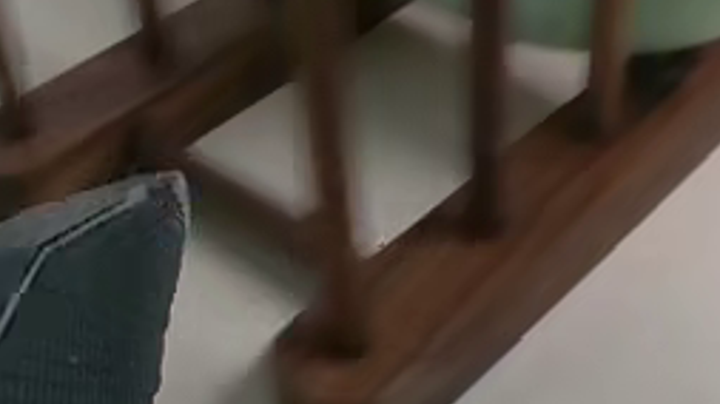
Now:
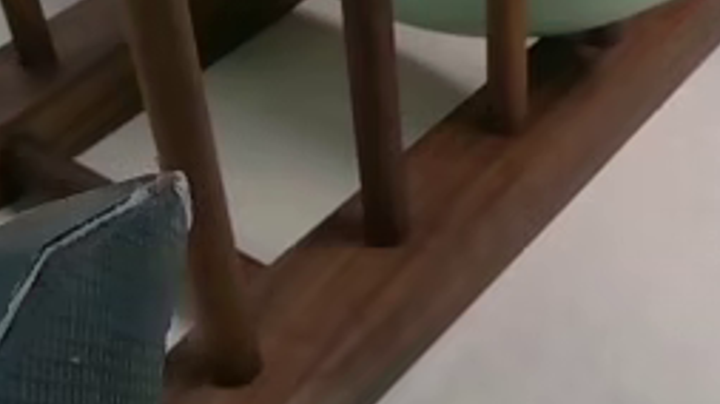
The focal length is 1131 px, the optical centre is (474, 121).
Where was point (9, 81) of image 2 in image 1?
[135, 70]
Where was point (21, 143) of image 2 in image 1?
[144, 130]
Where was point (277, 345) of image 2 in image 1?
[386, 325]
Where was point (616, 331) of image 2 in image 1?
[697, 332]
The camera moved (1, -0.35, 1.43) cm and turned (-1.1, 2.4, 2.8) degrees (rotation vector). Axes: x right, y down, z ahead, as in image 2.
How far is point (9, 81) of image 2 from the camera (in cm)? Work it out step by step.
Match in image 1: (135, 70)
Lens distortion: small
Corrected for the turn = (135, 70) rotated by (1.1, -2.4, -2.8) degrees = (80, 65)
Disparity in x = 80 - 9 = 71 px
Pixels from centre = 80 - 474 = -394 px
Depth = (focal length * move right - pixels from centre * move ahead) / disparity = (1131 * 1 - (-394) * 1.43) / 71 = (1131 - (-563.42)) / 71 = 1694.42 / 71 = 23.9 cm
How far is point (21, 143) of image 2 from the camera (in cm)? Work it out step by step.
Match in image 1: (144, 130)
Lens distortion: small
Corrected for the turn = (144, 130) rotated by (1.1, -2.4, -2.8) degrees = (92, 126)
Disparity in x = 92 - 21 = 71 px
Pixels from centre = 92 - 474 = -382 px
Depth = (focal length * move right - pixels from centre * move ahead) / disparity = (1131 * 1 - (-382) * 1.43) / 71 = (1131 - (-546.26)) / 71 = 1677.26 / 71 = 23.6 cm
